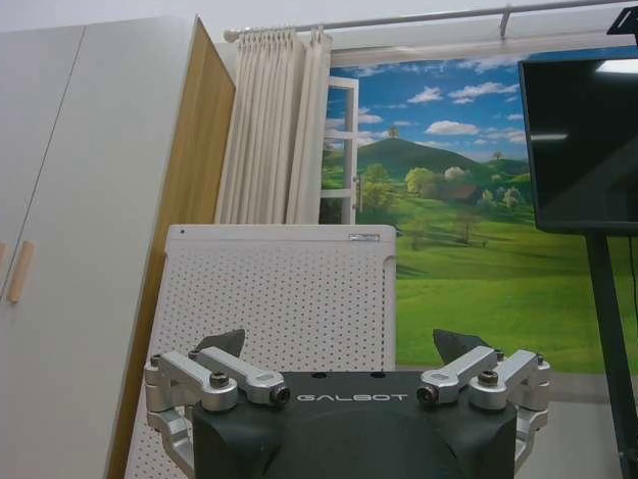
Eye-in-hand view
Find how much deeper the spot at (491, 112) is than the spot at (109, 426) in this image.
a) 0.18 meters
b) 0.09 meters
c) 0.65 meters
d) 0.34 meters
c
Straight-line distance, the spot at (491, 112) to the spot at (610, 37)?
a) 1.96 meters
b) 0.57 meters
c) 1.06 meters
b
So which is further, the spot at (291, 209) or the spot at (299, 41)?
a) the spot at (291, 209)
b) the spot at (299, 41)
b
